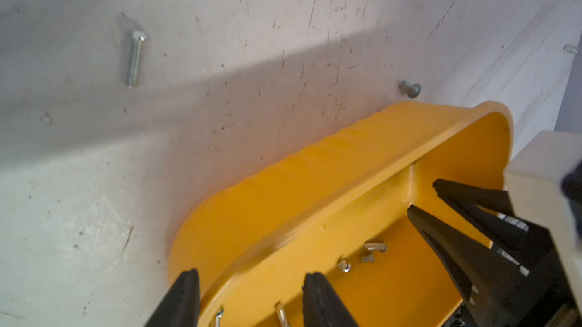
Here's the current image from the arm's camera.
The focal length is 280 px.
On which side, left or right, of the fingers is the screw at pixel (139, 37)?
left

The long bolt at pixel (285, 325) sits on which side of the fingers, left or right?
right

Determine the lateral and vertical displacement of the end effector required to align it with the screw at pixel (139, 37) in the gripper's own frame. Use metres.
0.049 metres left and 0.067 metres up

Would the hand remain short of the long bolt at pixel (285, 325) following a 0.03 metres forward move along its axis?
yes

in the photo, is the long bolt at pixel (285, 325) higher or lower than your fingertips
lower

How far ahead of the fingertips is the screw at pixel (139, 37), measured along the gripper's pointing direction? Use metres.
approx. 0.061 metres

